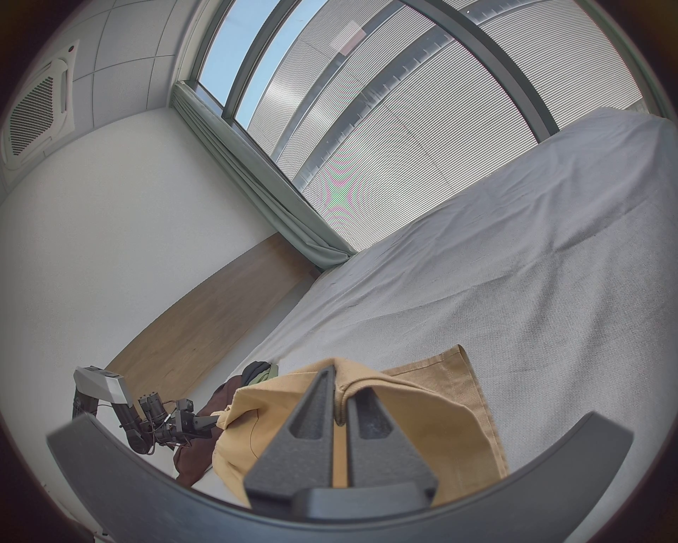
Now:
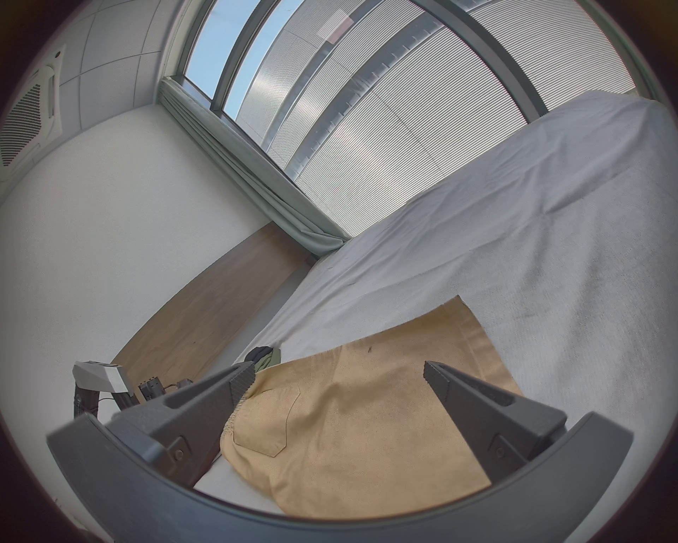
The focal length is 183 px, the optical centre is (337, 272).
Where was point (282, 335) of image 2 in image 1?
[281, 351]
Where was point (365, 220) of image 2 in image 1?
[371, 234]
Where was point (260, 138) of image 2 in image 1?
[271, 147]
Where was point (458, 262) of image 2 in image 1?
[460, 298]
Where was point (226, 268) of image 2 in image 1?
[230, 277]
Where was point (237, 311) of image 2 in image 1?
[238, 321]
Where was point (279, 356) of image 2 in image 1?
[276, 373]
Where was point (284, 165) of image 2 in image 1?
[293, 175]
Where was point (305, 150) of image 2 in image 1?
[315, 159]
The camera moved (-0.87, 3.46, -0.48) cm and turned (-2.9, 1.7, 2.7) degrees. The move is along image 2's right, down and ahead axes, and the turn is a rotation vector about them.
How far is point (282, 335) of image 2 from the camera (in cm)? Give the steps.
Same point in image 1: (281, 351)
Lens distortion: small
Corrected for the turn = (281, 351) rotated by (2.9, -1.7, -2.7) degrees = (280, 344)
Disparity in y = 344 - 335 = 9 px, too small to triangulate
Depth by eye ≈ 59.2 cm
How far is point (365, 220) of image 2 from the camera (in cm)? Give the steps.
Same point in image 1: (371, 234)
Lens distortion: small
Corrected for the turn = (371, 234) rotated by (2.9, -1.7, -2.7) degrees = (364, 223)
Disparity in y = 223 - 220 = 3 px, too small to triangulate
Depth by eye ≈ 116.3 cm
